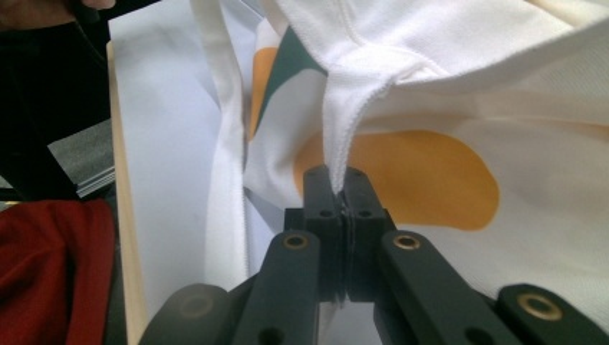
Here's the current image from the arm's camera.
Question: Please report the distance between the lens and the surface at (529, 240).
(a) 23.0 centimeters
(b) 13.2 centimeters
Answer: (b)

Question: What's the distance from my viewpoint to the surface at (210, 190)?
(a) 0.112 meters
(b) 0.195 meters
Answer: (b)

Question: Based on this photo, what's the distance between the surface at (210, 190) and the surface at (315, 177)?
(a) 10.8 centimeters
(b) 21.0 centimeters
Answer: (a)

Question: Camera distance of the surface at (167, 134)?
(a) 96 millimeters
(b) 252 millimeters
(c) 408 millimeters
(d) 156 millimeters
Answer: (b)

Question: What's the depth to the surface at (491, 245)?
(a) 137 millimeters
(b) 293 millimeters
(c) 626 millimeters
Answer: (a)

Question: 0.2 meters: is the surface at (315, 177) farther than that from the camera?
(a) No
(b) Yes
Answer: (a)

